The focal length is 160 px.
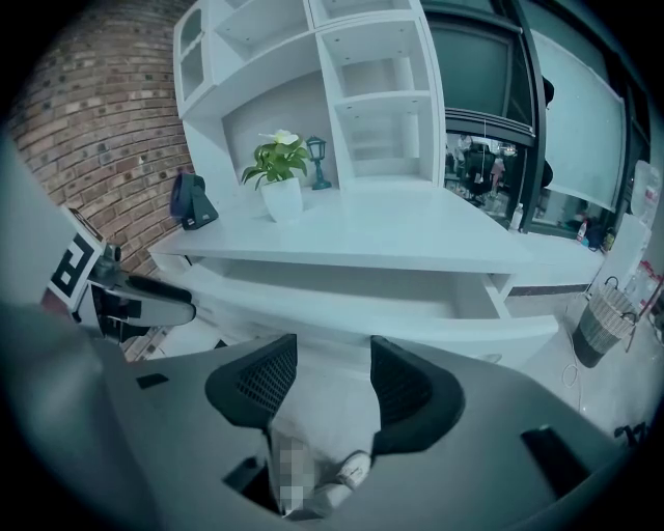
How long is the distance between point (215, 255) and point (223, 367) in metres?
0.236

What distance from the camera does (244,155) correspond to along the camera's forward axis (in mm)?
735

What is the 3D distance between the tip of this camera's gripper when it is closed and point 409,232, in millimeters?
139

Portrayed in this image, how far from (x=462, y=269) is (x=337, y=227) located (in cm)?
15.0

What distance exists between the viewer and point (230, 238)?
247 mm

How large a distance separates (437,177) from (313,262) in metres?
0.421

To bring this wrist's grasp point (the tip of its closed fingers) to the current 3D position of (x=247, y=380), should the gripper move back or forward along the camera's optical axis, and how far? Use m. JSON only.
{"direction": "back", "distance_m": 0.057}

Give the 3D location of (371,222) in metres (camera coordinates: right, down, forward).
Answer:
(0.052, -0.052, 0.203)

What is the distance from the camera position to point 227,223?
0.353m

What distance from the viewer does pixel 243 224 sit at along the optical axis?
1.014ft

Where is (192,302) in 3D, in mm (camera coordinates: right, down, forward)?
(-216, 63, 189)

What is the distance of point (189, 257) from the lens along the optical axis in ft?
1.017

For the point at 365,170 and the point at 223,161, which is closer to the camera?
the point at 365,170

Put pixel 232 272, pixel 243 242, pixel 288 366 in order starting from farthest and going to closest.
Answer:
pixel 232 272 > pixel 243 242 > pixel 288 366

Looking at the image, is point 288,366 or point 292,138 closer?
point 288,366

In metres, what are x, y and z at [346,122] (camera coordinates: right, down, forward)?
(0.042, -0.453, 0.415)

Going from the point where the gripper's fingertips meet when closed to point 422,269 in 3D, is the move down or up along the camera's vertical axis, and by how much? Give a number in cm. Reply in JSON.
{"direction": "up", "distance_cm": 4.6}

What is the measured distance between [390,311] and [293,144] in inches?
11.43

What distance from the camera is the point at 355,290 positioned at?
0.281 meters

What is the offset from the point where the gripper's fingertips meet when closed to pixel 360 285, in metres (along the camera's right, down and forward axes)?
(0.058, -0.007, 0.182)

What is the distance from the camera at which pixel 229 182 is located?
30.16 inches

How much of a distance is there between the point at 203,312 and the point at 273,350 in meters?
0.164

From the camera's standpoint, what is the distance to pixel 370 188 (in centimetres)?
40.2

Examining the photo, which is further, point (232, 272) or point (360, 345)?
point (232, 272)

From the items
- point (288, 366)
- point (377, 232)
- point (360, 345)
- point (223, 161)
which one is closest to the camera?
point (288, 366)

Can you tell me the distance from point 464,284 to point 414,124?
0.673 m

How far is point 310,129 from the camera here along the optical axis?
598mm
